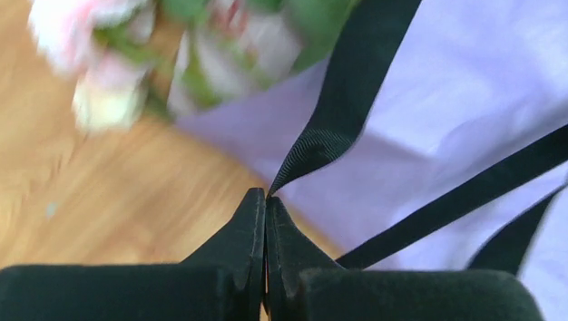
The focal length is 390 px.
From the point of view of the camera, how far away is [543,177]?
0.260 meters

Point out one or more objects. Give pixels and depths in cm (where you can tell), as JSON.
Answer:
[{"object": "ribbon", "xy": [357, 68]}, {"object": "flowers", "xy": [103, 51], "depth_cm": 25.0}]

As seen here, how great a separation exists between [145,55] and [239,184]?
0.110 meters

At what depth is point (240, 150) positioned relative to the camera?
26.7cm

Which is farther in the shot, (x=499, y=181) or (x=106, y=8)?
(x=499, y=181)

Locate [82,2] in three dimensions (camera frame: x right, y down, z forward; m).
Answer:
(-0.117, -0.092, 0.219)

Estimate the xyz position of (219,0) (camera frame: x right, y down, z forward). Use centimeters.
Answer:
(-4.4, -10.9, 26.1)

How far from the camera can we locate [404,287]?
34 millimetres

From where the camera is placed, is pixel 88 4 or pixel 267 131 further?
pixel 267 131

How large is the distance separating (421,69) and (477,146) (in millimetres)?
62

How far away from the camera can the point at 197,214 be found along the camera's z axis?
0.270 metres

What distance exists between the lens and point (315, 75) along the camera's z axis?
261mm

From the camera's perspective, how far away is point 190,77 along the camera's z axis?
0.881 feet

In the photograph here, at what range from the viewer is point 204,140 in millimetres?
263

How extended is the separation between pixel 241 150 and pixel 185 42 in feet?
0.277

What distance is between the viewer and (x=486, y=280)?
1.39 inches

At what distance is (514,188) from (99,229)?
0.917ft
